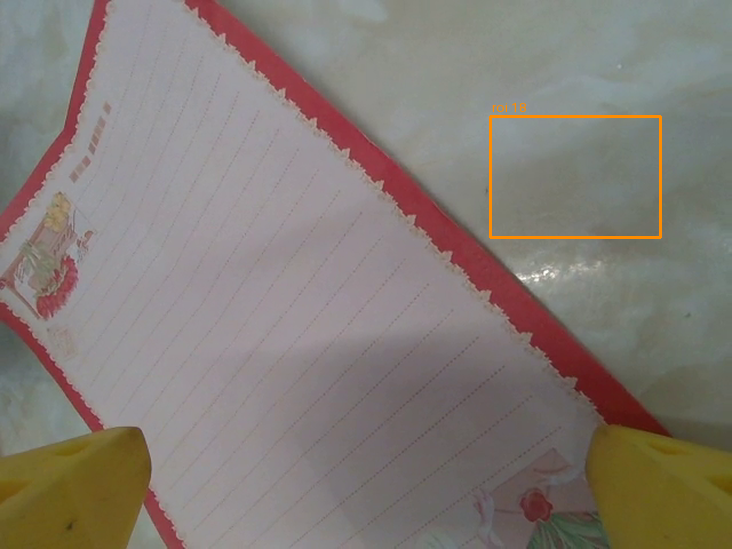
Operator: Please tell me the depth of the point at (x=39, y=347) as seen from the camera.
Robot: Looks like 9.0 in.
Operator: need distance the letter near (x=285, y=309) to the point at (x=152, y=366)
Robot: Around 3.0 in.
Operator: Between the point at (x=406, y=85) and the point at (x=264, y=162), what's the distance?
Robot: It comes to 2.0 in.
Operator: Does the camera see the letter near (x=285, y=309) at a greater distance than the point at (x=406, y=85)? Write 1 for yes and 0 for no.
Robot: 1
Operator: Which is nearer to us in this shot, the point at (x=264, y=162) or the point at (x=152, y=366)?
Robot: That's the point at (x=264, y=162).
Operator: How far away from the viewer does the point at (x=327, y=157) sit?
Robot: Roughly 5.1 in.
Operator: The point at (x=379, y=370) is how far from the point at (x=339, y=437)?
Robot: 1.0 in or so.
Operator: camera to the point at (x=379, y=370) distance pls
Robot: It's 5.0 in away.
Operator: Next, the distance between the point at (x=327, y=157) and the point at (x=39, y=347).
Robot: ~7.8 in
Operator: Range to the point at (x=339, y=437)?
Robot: Roughly 5.3 in from the viewpoint.
